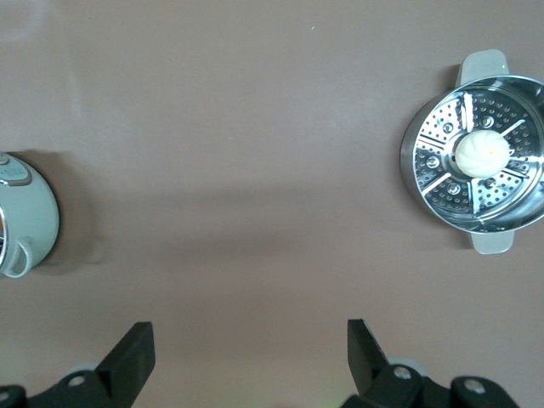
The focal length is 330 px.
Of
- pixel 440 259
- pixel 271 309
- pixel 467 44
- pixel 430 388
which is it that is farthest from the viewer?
pixel 271 309

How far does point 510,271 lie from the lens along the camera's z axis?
1.940ft

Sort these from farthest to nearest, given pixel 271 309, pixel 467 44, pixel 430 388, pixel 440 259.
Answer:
pixel 271 309 → pixel 440 259 → pixel 467 44 → pixel 430 388

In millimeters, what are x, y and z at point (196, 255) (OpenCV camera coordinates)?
(-154, 100, 654)

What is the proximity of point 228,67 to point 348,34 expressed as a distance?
0.214 metres

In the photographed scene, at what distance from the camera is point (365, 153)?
0.583 meters

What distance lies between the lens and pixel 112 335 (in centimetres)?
71.1

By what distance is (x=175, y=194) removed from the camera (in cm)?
63.7

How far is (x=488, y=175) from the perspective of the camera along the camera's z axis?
0.534 m

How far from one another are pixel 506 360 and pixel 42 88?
1.030 metres

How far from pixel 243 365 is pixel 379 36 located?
677mm

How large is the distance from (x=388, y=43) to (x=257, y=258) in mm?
446

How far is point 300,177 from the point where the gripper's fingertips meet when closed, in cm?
45.7

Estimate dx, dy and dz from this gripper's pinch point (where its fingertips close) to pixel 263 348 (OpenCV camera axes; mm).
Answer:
(-10, 234, 511)

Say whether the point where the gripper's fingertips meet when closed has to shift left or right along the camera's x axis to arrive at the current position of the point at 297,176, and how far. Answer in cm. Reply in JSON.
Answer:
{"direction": "right", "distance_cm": 5.4}

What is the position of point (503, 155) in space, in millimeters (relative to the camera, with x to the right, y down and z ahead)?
(364, -78, 516)

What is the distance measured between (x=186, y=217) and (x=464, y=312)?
560 mm

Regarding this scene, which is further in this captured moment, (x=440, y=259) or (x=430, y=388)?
(x=440, y=259)

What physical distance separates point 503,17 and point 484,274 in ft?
1.427

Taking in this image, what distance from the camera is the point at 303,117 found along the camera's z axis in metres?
0.584

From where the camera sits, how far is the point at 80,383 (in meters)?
0.101

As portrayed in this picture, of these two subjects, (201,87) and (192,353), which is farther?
(192,353)

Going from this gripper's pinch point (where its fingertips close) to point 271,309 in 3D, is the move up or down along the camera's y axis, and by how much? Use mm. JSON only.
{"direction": "down", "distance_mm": 149}

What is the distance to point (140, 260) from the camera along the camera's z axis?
0.671m

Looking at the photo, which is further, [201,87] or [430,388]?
[201,87]

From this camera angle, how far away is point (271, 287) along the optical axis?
0.649 m

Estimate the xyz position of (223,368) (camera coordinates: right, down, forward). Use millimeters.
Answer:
(-106, 347, 695)
